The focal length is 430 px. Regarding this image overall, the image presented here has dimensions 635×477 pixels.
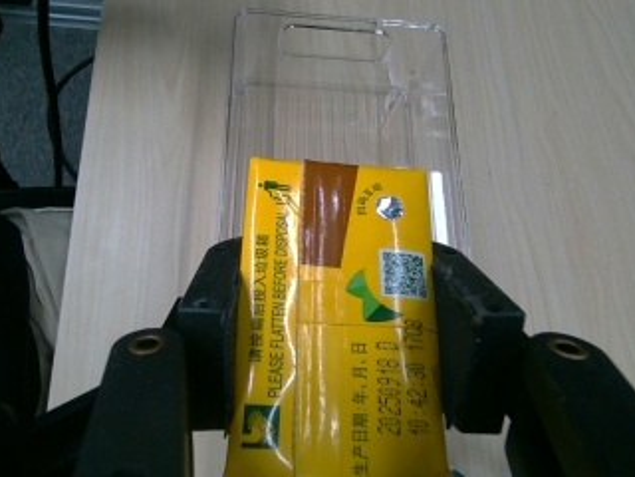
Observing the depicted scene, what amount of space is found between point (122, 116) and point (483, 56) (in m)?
0.34

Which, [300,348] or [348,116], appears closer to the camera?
[300,348]

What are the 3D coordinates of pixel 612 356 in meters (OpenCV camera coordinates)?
(0.228, 0.092, 0.350)

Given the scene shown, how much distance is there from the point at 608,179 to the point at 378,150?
210 millimetres

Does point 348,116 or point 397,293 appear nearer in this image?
point 397,293

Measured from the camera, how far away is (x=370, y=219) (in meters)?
0.08

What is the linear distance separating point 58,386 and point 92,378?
2.3 cm

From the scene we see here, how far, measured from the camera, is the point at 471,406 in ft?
0.22

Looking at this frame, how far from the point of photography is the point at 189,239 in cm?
32.8

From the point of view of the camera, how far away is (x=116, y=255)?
12.41 inches

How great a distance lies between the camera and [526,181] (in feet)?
1.28

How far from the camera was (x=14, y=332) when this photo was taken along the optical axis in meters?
0.36

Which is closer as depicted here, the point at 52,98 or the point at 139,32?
the point at 139,32

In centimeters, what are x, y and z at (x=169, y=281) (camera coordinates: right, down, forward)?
(-11.1, 3.2, 31.5)

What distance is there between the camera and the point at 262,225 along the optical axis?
0.08 metres

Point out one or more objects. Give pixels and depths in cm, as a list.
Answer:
- yellow drink carton (334, 318): 7.2 cm

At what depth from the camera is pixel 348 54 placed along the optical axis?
0.41 meters

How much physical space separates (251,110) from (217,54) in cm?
6.6
